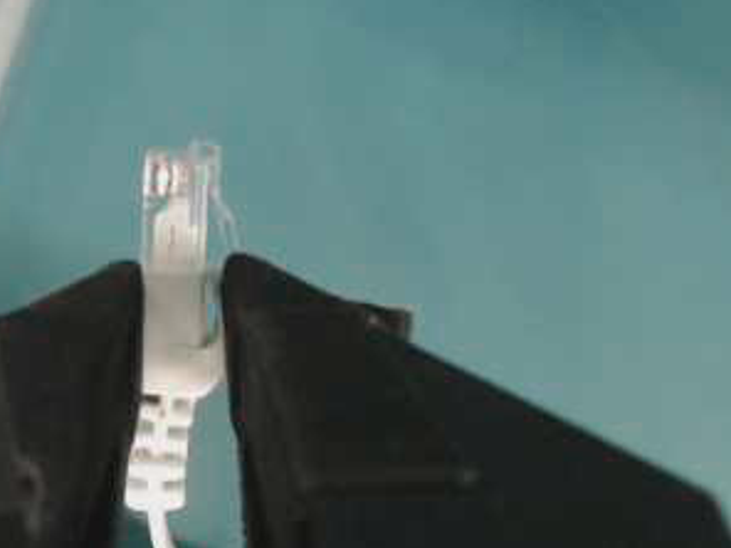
From where this photo was taken, how far away is pixel x=507, y=448?
9.7 centimetres

How far away does pixel x=544, y=290 sit from the point where this was shot?
22.2 centimetres

Depth of pixel x=339, y=38 minus depth of pixel x=576, y=455?
12.4 centimetres

distance from pixel x=507, y=448 to pixel x=206, y=102?
13.6 centimetres

